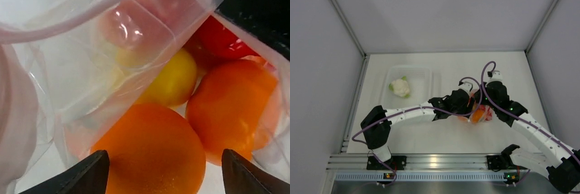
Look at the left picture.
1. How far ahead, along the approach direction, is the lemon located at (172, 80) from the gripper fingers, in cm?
6.3cm along the approach axis.
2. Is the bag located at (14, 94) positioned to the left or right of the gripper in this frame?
Easy: left.
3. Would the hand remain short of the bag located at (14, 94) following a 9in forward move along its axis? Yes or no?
no
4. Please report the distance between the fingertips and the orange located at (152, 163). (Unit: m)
Around 0.013m to the orange located at (152, 163).
